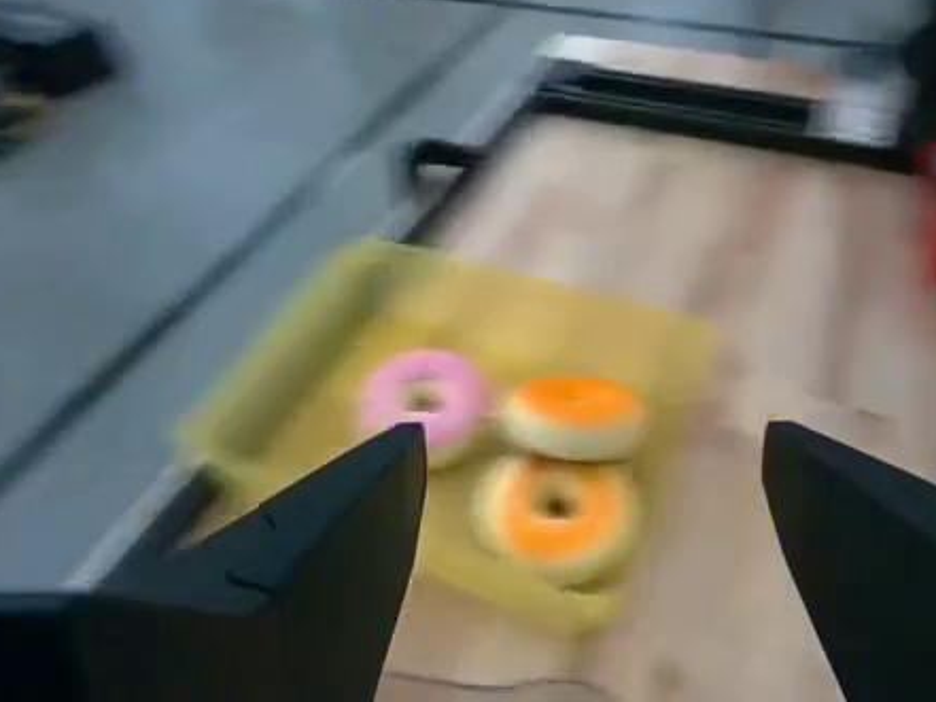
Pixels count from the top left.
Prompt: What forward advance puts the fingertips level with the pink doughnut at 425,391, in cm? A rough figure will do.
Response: 30 centimeters.

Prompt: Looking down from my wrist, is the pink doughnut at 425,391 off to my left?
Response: Yes.

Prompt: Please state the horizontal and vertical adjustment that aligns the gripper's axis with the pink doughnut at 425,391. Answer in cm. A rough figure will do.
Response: 8 centimeters left / 13 centimeters down.

